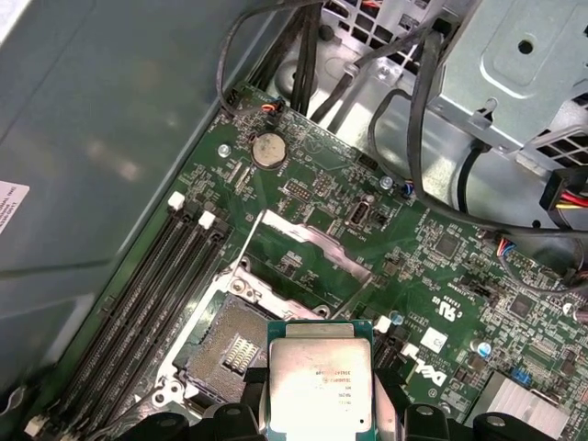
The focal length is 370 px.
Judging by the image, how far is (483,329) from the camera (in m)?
0.219

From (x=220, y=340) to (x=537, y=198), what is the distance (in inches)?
8.71

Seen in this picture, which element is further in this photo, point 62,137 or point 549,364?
point 549,364

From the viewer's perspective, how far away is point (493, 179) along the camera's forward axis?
23.6 centimetres

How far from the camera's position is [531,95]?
0.467 feet

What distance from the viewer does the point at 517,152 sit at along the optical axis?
0.239 meters

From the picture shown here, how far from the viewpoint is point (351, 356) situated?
15.1cm

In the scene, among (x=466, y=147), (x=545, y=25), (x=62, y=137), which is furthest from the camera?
(x=466, y=147)

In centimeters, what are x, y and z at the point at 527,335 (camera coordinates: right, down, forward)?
(14.3, 6.7, 21.9)

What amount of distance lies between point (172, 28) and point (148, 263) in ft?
0.431

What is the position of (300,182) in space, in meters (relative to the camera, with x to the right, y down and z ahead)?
(0.005, -0.026, 0.222)

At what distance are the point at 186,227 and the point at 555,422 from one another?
24.2 cm

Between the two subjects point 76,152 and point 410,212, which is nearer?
point 76,152

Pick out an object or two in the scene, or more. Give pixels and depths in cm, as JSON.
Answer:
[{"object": "cpu cover", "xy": [315, 240], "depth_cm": 21.9}]

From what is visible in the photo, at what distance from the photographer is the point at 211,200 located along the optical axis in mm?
220

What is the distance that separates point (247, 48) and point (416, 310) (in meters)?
0.186

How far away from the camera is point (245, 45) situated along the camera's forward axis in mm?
208

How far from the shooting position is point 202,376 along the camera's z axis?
214mm
